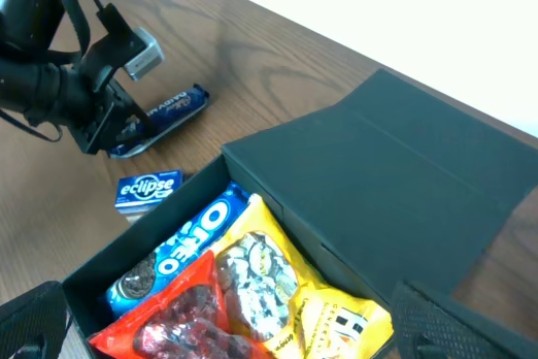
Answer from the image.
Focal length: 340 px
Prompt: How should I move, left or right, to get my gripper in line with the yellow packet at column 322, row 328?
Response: Right

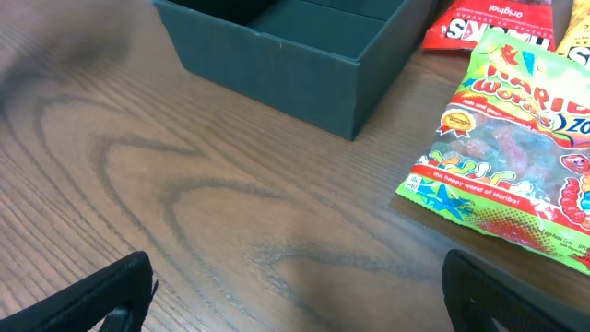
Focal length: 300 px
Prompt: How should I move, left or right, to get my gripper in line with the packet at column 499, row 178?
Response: Right

